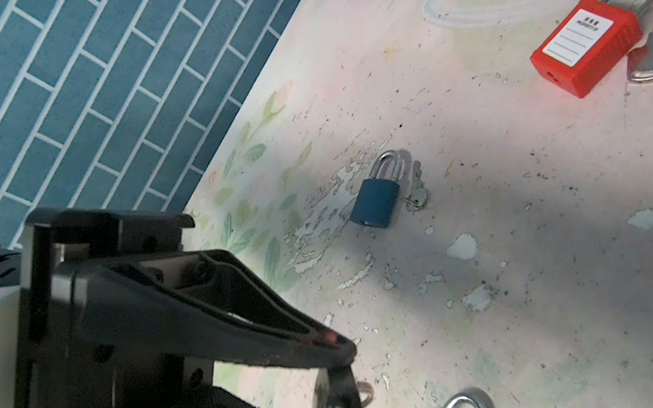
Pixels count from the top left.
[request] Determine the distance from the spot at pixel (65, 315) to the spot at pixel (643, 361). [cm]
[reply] Approx. 23.2 cm.
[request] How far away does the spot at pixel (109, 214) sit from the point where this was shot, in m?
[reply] Approx. 0.149 m.
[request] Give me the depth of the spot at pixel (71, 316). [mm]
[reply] Approx. 129 mm.
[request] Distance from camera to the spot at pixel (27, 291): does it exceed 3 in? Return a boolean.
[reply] True
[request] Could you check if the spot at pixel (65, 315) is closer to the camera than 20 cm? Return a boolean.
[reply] True
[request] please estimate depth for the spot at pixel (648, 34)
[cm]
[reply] Approx. 25.2 cm.
